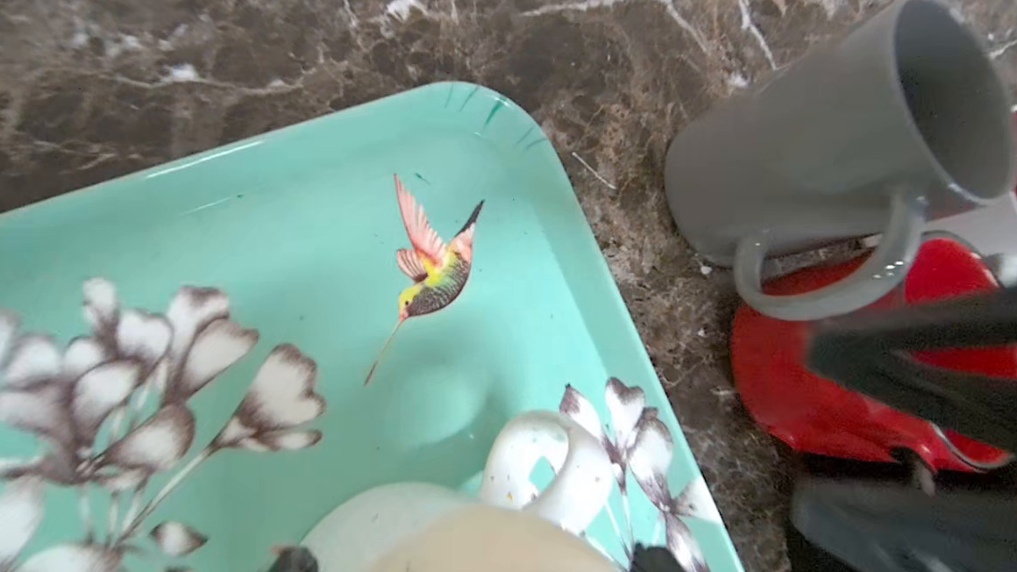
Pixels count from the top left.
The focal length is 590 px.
If one sentence says the grey mug is not left of centre and another says the grey mug is not right of centre, which sentence is correct, the second or the first? Answer in JSON.
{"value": "the first"}
Stitching this image onto the right end of a panorama, would the grey mug sit nearer the stitch line than the far edge? Answer in JSON.
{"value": "no"}
